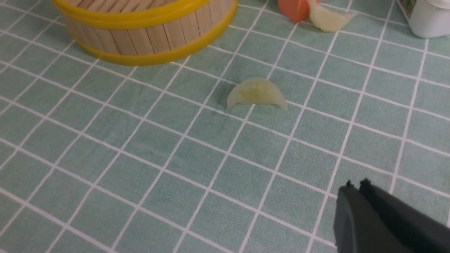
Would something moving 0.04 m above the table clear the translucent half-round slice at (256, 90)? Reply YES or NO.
YES.
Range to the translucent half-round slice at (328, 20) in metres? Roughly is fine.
0.37 m.
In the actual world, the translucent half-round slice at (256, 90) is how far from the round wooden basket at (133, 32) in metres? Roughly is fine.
0.14 m.
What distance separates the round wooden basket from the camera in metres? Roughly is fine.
0.33 m.
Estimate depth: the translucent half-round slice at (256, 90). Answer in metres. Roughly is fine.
0.32 m.
